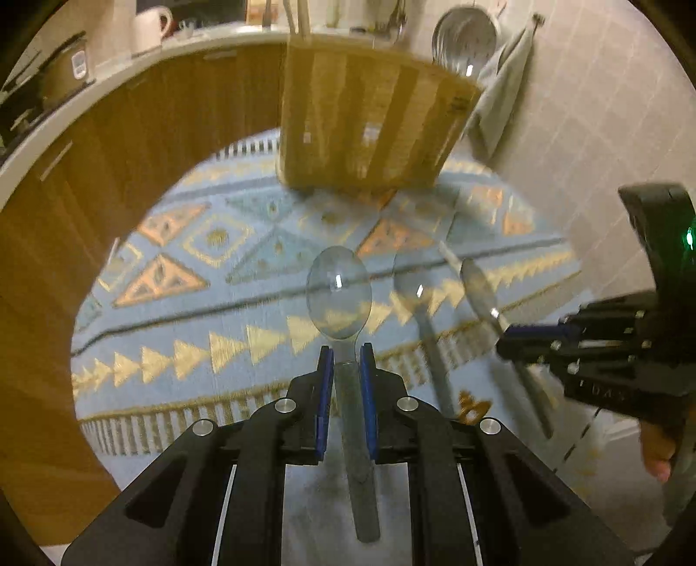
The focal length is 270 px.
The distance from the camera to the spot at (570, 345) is 11.8 centimetres.
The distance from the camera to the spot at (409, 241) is 24.1 centimetres.
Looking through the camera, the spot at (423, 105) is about 19.2 centimetres away.
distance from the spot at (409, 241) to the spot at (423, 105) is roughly 13.1 centimetres
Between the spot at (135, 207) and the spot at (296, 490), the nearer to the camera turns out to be the spot at (296, 490).
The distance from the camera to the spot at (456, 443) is 6.7 centimetres.
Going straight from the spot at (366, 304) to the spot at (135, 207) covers 92.8 centimetres.
